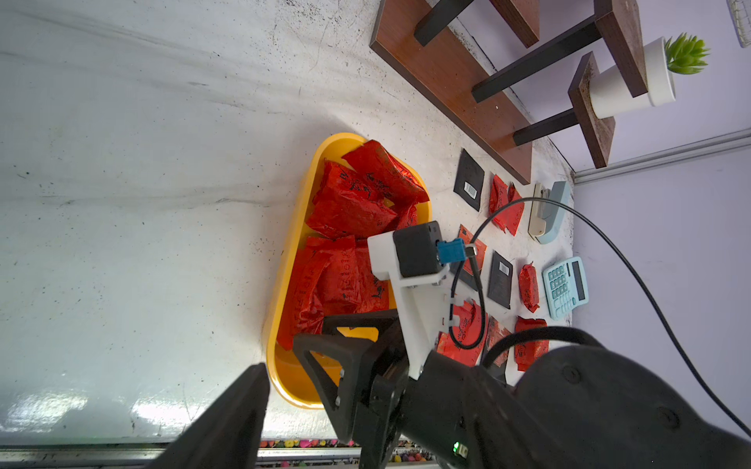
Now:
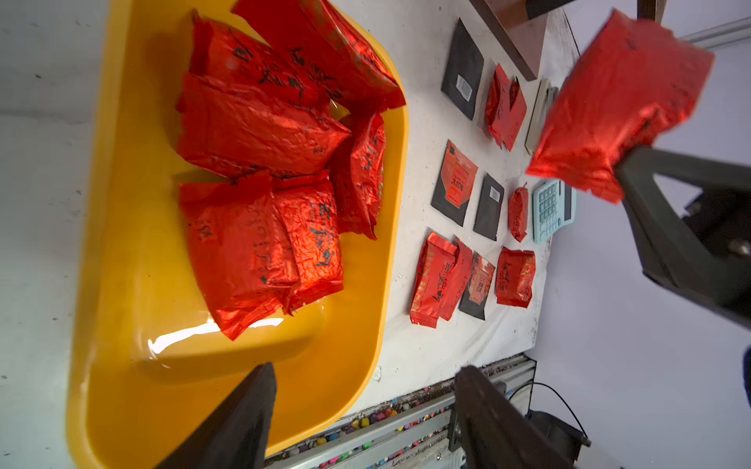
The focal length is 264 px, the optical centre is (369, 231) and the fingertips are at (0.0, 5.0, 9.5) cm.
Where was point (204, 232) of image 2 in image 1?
[316, 264]
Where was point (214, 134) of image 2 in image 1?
[328, 214]
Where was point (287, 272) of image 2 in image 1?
[356, 294]
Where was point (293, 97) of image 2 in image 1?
[367, 196]
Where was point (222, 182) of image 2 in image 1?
[327, 239]
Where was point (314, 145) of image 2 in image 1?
[378, 221]
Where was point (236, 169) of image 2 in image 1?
[335, 232]
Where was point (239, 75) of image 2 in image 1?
[341, 185]
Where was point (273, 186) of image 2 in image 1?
[352, 243]
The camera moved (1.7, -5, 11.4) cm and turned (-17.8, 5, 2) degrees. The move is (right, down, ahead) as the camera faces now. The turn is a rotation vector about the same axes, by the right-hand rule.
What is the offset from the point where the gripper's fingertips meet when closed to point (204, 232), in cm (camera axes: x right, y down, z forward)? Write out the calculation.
Match in image 1: (316, 264)
Lens distortion: small
Corrected for the turn = (316, 264) rotated by (17.8, -5, -2) degrees = (291, 183)
Parallax in x = 291 - 204 = 87 px
Pixels from centre = 291 - 369 = -78 px
Depth = (focal length * move right - pixels from centre * move ahead) / parallax = (264 * 1.7 - (-78) * 11.4) / 87 = (448.8 - (-889.2)) / 87 = 1338 / 87 = 15.4 cm
Right of the camera = (x - centre x) * depth / focal length = (204 - 369) * 15.4 / 264 = -9.6 cm
Down from the camera = (y - centre y) * depth / focal length = (232 - 231) * 15.4 / 264 = 0.1 cm
From the fingertips = (right, down, depth) - fingertips = (-9.6, 0.1, 15.4) - (0.0, 5.0, 9.5) = (-9.6, -4.9, 5.9) cm
If I closed now, would that point be between the fingertips? no
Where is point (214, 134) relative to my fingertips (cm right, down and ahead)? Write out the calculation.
Match in image 1: (328, 214)
Lens distortion: small
Corrected for the turn = (328, 214) rotated by (17.8, -5, -2) degrees = (298, 128)
Parallax in x = 298 - 214 = 84 px
Pixels from centre = 298 - 369 = -71 px
Depth = (focal length * move right - pixels from centre * move ahead) / parallax = (264 * 1.7 - (-71) * 11.4) / 84 = (448.8 - (-809.4)) / 84 = 1258.2 / 84 = 15.0 cm
Right of the camera ~ -8.8 cm
Down from the camera ~ -5.2 cm
From the fingertips = (right, down, depth) - fingertips = (-8.8, -5.2, 15.0) - (0.0, 5.0, 9.5) = (-8.8, -10.2, 5.5) cm
If I closed now, would that point be between the fingertips? no
